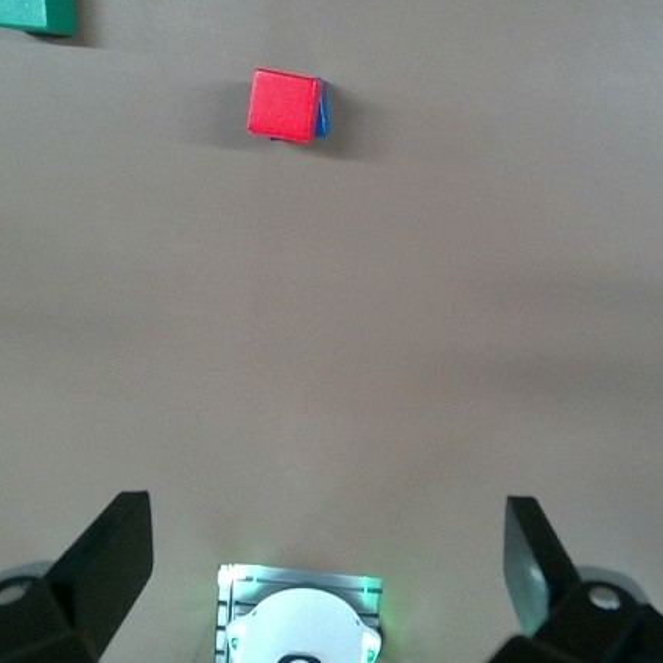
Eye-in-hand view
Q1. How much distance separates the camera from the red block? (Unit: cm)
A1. 47.0 centimetres, roughly.

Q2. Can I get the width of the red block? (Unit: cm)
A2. My estimate is 5.2 centimetres.

